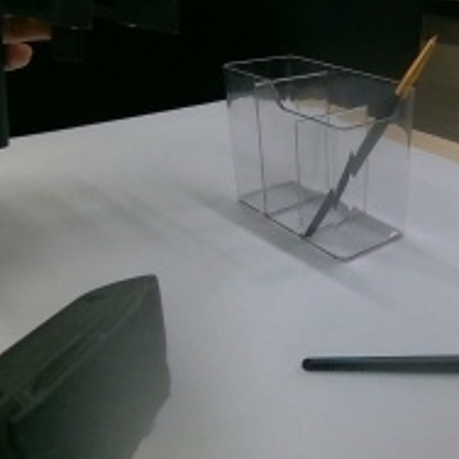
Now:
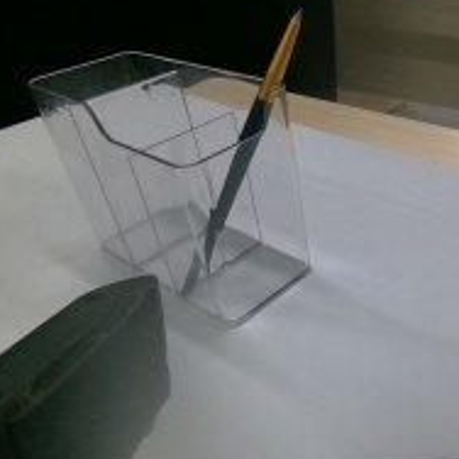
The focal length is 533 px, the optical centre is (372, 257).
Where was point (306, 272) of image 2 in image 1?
[399, 236]
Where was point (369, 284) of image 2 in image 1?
[449, 251]
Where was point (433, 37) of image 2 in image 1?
out of view
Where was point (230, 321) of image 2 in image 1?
[341, 258]
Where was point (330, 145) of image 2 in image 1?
[420, 157]
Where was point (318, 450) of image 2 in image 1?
[407, 340]
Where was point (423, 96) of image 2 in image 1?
out of view
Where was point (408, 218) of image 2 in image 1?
out of view
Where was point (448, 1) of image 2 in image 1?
out of view
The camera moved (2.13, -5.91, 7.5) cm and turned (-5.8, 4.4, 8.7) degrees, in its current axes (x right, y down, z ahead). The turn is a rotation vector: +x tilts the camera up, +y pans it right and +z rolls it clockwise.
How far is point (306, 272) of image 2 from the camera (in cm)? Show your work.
In image 1: (399, 236)
Lens distortion: small
Corrected for the turn = (399, 236) rotated by (5.8, -4.4, -8.7) degrees = (351, 181)
Parallax in y = 181 - 272 = -91 px
Pixels from centre = 181 - 257 = -76 px
Depth = (focal length * move down - pixels from centre * move ahead) / parallax = (533 * (-5.91) - (-76) * 7.5) / (-91) = (-3150.03 - (-570)) / (-91) = -2580.03 / (-91) = 28.4 cm
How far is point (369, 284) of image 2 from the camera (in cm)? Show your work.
In image 1: (449, 251)
Lens distortion: small
Corrected for the turn = (449, 251) rotated by (5.8, -4.4, -8.7) degrees = (402, 189)
Parallax in y = 189 - 284 = -95 px
Pixels from centre = 189 - 257 = -68 px
Depth = (focal length * move down - pixels from centre * move ahead) / parallax = (533 * (-5.91) - (-68) * 7.5) / (-95) = (-3150.03 - (-510)) / (-95) = -2640.03 / (-95) = 27.8 cm
